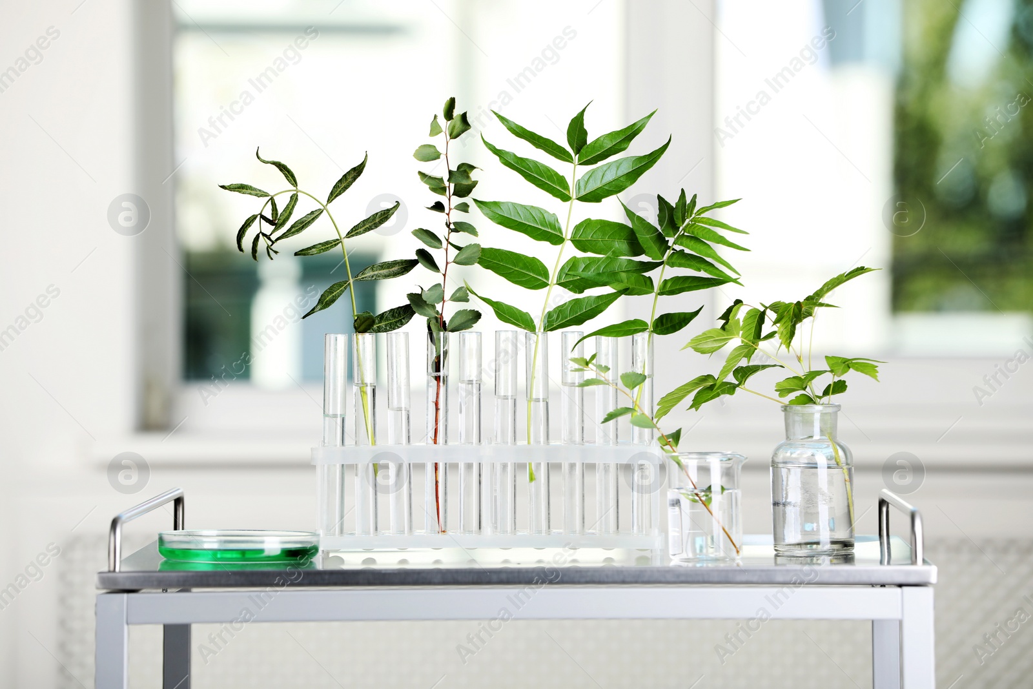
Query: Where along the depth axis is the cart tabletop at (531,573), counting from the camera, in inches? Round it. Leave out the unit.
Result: 30
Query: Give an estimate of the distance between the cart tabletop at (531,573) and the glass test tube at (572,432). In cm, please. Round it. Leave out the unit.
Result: 11
